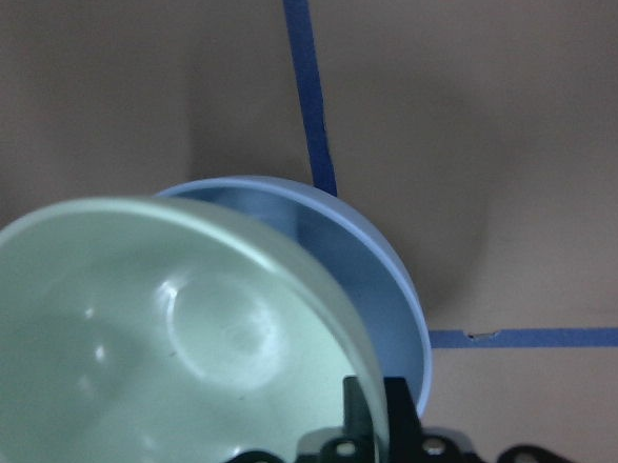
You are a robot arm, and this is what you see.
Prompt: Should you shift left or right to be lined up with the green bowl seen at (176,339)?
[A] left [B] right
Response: [A]

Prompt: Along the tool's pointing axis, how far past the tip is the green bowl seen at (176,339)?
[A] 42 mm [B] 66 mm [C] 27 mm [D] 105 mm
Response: [A]

